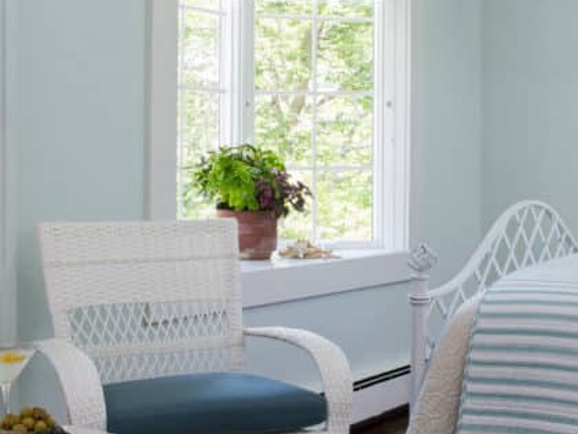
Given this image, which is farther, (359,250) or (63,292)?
(359,250)

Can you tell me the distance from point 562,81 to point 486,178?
555 mm

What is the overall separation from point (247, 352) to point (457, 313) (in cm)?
122

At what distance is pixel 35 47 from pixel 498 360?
4.51 feet

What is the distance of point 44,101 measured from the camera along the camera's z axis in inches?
107

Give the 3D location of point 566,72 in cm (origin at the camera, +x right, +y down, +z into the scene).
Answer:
(122, -64, 471)

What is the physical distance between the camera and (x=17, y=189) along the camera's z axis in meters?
2.61

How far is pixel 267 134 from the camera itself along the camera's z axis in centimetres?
432

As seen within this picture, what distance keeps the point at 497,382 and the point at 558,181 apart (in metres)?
2.61

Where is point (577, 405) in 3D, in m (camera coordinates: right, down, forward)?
(0.60, 0.39, 2.23)

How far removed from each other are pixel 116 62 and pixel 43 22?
0.28 m

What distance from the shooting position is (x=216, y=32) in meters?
4.14

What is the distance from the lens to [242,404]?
225cm

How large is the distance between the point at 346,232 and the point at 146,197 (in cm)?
155

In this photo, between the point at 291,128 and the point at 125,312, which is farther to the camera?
the point at 291,128

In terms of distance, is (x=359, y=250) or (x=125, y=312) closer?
(x=125, y=312)

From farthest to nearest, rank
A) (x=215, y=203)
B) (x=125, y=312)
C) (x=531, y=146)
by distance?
(x=531, y=146)
(x=215, y=203)
(x=125, y=312)

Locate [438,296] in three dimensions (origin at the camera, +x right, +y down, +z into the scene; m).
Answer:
(0.39, 0.21, 2.77)

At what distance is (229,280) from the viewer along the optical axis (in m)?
2.75

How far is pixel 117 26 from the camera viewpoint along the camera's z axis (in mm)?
2932

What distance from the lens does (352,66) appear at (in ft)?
14.7

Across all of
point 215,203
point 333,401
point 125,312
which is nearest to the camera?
point 333,401

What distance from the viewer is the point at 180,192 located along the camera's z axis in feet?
13.1
